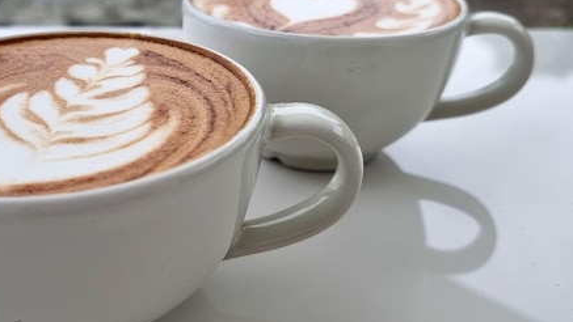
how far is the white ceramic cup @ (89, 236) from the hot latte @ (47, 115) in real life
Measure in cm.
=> 6.3
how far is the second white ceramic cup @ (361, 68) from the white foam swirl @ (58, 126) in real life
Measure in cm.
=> 10.7
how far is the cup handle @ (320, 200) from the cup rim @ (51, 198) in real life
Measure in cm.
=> 9.1
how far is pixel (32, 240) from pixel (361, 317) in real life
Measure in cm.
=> 11.2
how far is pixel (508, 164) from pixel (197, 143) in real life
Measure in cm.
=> 17.1
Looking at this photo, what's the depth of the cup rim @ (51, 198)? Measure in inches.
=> 12.2
